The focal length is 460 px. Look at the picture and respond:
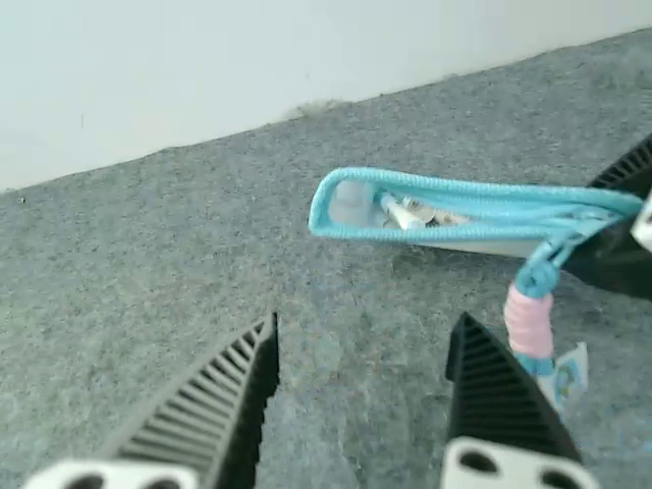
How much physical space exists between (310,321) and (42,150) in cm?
29.4

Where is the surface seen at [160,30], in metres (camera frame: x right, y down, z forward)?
(-0.126, -0.167, 0.356)

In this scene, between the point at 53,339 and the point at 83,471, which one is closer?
the point at 83,471

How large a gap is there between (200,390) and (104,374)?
0.217 metres

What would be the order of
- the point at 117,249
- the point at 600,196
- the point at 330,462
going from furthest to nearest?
the point at 117,249 → the point at 330,462 → the point at 600,196

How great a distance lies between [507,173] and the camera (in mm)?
321

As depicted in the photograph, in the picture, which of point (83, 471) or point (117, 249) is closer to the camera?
point (83, 471)

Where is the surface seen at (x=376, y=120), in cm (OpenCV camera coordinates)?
(4.4, -10.5, 38.4)

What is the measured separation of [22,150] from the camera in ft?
1.293

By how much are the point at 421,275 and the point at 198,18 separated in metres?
0.261

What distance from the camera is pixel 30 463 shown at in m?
0.253

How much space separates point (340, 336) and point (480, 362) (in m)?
0.165

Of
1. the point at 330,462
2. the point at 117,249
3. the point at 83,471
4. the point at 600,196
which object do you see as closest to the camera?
the point at 83,471

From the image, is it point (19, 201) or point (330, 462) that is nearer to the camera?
point (330, 462)

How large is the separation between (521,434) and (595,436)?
167 millimetres

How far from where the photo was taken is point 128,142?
0.411 meters

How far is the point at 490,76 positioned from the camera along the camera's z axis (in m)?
0.390

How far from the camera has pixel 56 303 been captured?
320 mm

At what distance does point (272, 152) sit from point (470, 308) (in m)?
0.208

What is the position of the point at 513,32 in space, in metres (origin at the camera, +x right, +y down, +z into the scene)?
(0.168, -0.190, 0.409)

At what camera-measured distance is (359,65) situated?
40.9 cm

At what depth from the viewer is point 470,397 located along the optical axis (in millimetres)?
95

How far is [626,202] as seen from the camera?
0.159 metres
